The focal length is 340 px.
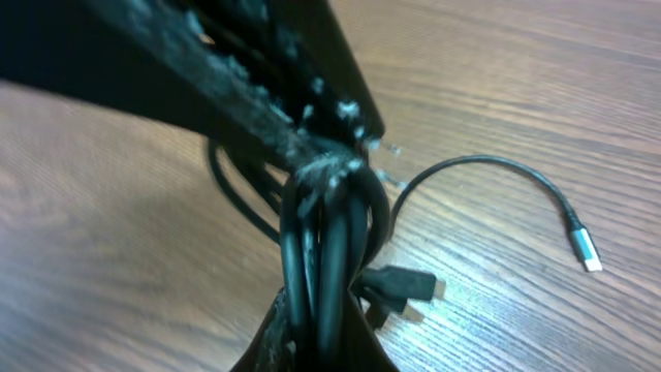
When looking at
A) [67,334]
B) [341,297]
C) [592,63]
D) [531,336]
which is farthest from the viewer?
[592,63]

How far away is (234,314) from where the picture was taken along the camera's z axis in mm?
235

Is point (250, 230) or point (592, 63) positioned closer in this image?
point (250, 230)

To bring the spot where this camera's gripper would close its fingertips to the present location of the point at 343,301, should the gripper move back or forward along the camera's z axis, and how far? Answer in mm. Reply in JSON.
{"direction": "back", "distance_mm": 21}

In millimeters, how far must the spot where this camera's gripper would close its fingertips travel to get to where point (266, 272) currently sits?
161

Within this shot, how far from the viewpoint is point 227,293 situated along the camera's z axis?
9.55 inches

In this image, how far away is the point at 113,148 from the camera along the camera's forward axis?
318 millimetres

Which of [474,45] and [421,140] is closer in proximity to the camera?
[421,140]

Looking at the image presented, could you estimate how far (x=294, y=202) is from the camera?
3.19 inches

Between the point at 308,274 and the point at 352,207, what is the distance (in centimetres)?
1.9

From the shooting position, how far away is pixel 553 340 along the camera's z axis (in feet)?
0.683

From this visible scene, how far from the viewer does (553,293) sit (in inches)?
8.67

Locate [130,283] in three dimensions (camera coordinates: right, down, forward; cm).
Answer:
(-15.0, 7.6, 25.4)

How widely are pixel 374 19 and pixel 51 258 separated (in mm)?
379

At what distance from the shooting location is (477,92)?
0.304 meters

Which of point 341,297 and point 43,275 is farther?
point 43,275

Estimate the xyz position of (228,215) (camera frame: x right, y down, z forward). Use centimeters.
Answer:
(-8.0, 2.5, 27.2)

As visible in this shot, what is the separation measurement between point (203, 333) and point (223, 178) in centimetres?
12.3

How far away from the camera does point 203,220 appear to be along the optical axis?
0.892ft

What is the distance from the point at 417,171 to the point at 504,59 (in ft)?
0.501

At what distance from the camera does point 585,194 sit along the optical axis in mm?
250

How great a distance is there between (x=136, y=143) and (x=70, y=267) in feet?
0.394

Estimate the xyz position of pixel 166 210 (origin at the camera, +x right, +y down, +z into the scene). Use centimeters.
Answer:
(-13.5, 2.2, 28.0)

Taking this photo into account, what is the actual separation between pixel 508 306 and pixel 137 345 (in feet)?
0.835

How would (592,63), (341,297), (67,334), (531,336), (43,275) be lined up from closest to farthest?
(341,297) < (531,336) < (67,334) < (43,275) < (592,63)

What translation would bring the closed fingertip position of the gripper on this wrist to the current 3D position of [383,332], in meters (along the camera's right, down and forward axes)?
(0.037, 0.063, 0.125)

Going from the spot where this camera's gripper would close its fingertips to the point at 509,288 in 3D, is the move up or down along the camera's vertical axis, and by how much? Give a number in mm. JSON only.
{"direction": "down", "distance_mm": 36}
